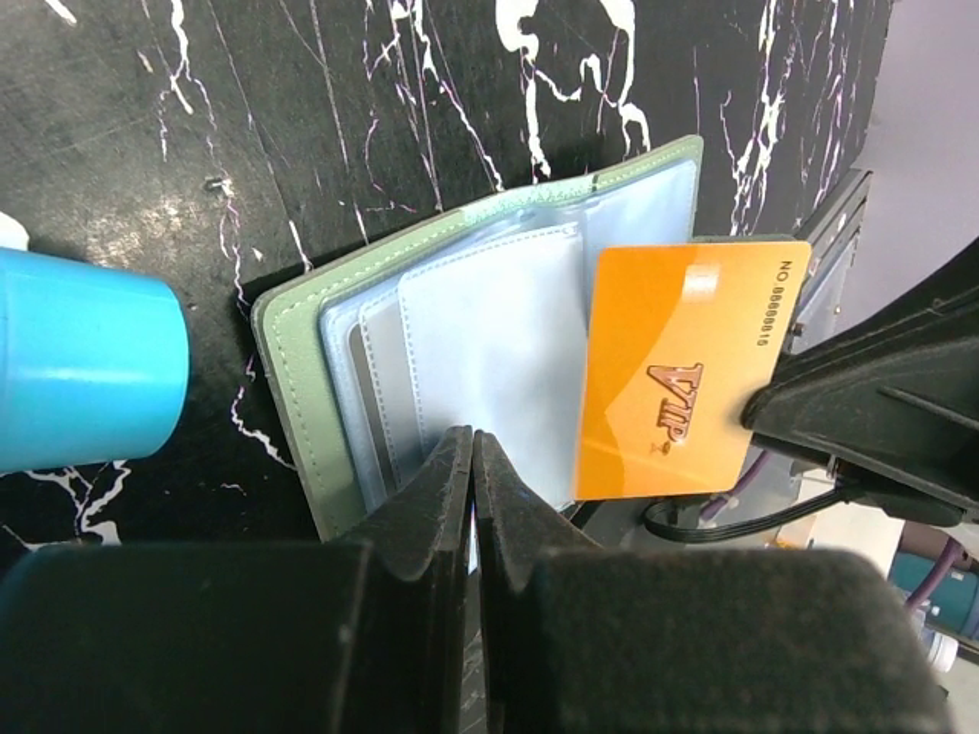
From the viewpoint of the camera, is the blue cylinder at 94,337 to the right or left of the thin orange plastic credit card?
Left.
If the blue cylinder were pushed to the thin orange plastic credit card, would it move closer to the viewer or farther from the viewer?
Farther.
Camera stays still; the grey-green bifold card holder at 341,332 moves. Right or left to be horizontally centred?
Right.
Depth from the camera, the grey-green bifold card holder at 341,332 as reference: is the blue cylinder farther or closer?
Closer.
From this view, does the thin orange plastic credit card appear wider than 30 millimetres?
Yes.
